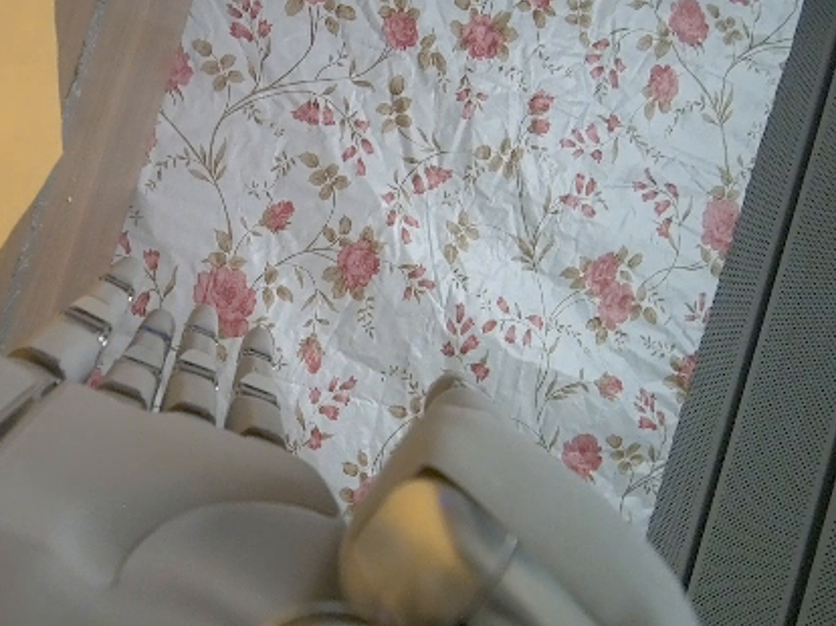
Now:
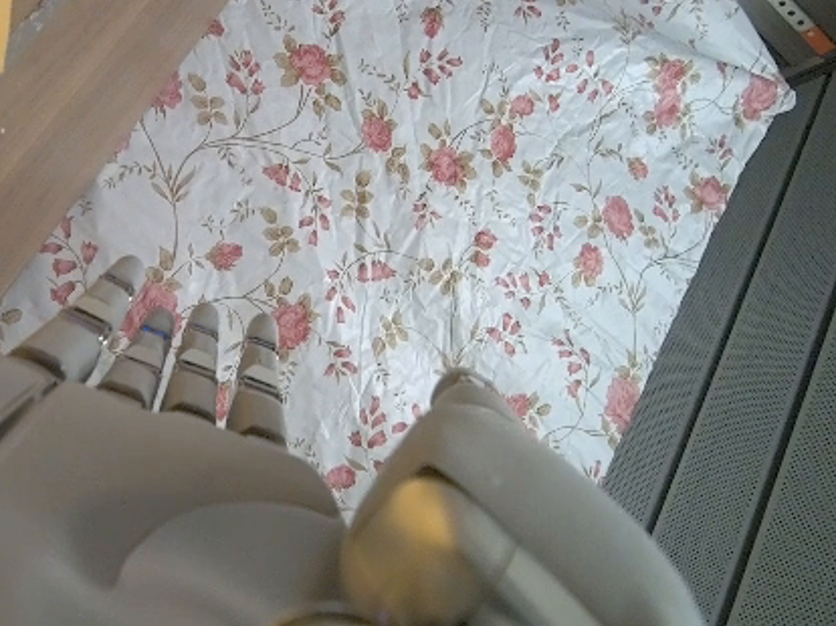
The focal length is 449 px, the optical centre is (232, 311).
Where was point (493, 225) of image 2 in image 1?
[547, 83]
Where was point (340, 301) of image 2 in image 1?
[402, 222]
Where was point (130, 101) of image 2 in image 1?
[149, 100]
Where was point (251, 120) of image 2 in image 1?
[267, 66]
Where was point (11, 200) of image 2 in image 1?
[83, 250]
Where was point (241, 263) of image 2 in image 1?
[295, 218]
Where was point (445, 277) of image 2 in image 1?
[505, 159]
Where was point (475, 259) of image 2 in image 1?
[534, 128]
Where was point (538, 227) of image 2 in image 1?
[597, 67]
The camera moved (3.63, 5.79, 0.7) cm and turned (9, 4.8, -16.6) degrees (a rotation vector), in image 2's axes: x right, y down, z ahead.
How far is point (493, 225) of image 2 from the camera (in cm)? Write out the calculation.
Match in image 1: (547, 83)
Lens distortion: small, but non-square pixels can throw off triangulation
Depth by eye ≈ 66.2 cm
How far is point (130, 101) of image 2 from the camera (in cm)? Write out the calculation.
Match in image 1: (149, 100)
Lens distortion: small, but non-square pixels can throw off triangulation
Depth by eye ≈ 48.7 cm
